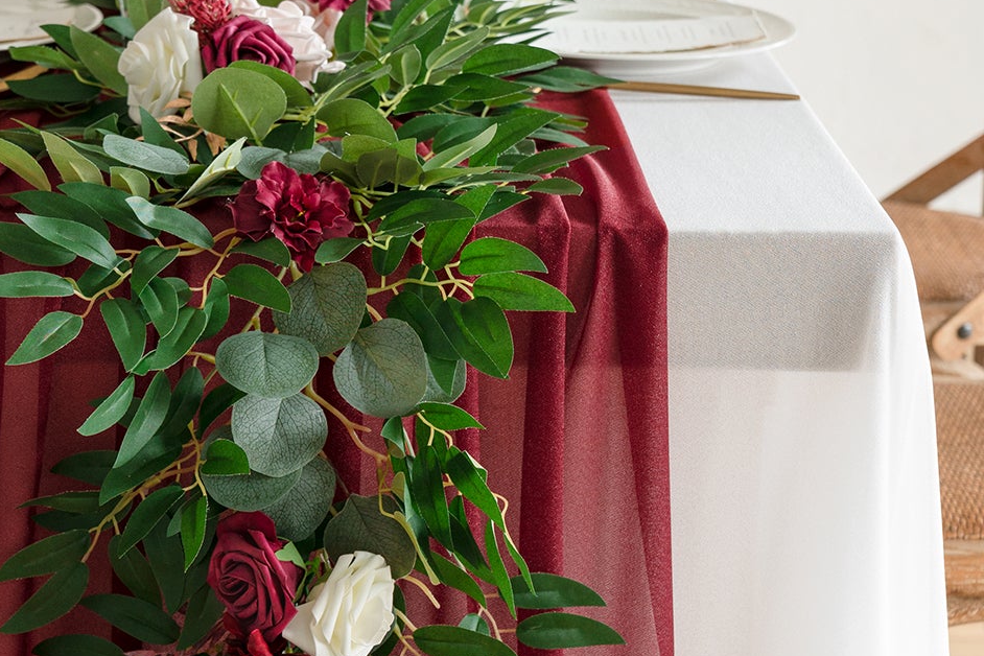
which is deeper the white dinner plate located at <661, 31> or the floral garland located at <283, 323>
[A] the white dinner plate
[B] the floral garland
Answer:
[A]
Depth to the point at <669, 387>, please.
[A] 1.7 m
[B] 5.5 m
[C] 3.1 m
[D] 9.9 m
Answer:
[A]
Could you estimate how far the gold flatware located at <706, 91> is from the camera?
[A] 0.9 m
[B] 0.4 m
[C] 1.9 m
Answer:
[C]
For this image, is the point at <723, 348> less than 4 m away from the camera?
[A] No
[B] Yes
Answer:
[B]
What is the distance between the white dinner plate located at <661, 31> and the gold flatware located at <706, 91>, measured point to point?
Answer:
0.1 m
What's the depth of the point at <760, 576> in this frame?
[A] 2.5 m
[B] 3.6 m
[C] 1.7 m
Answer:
[C]
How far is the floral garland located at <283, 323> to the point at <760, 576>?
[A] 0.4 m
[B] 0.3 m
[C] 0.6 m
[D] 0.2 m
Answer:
[A]
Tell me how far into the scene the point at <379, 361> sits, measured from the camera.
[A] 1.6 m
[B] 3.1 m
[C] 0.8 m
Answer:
[A]
